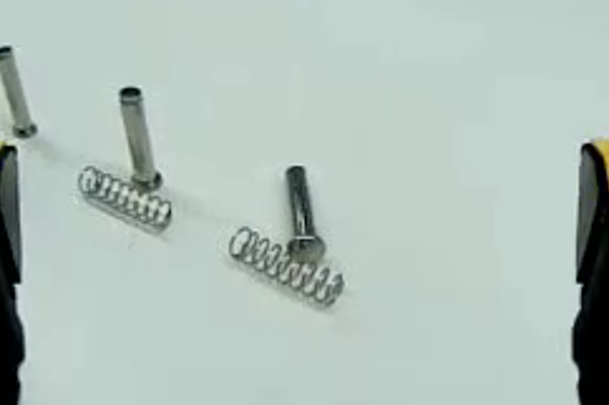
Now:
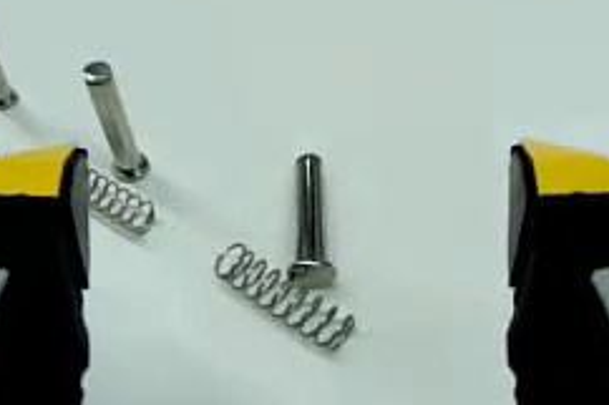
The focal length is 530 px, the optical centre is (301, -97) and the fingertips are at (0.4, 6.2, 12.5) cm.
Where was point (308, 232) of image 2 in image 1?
[300, 219]
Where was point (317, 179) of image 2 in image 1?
[304, 183]
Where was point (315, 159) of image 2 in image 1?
[301, 169]
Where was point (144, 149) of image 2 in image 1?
[157, 166]
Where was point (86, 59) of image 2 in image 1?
[120, 84]
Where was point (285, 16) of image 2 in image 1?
[267, 70]
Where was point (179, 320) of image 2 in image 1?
[197, 297]
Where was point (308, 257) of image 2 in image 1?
[303, 234]
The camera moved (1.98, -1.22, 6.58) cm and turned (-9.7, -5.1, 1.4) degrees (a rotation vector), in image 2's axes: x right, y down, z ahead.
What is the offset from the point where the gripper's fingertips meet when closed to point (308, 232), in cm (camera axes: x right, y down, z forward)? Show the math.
Same point in image 1: (300, 219)
Lens distortion: large, but it mostly cancels out here
Without the rotation = (300, 219) rotated by (9.7, 5.1, -1.4) degrees = (352, 108)
Disparity in y = 108 - 232 = -124 px
Pixels from centre = 108 - (-97) = 205 px
Depth = (focal length · move down - pixels from centre · move ahead) / disparity = (530 · (-1.22) - 205 · 6.58) / (-124) = (-646.6 - 1348.9) / (-124) = -1995.5 / (-124) = 16.1 cm
Right of the camera ≈ 0.2 cm
Down from the camera ≈ 11.7 cm
Offset = (right, down, depth) - fingertips = (0.2, 11.7, 16.1) - (0.4, 6.2, 12.5) = (-0.2, 5.5, 3.6) cm
Between the fingers? no
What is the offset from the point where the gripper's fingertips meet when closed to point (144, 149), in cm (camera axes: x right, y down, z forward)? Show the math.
Same point in image 1: (157, 166)
Lens distortion: too large to triangulate
Depth by eye ≈ 21.5 cm
Right of the camera ≈ -7.1 cm
Down from the camera ≈ 11.2 cm
Offset = (right, down, depth) - fingertips = (-7.1, 11.2, 21.5) - (0.4, 6.2, 12.5) = (-7.5, 5.0, 9.0) cm
Between the fingers? no
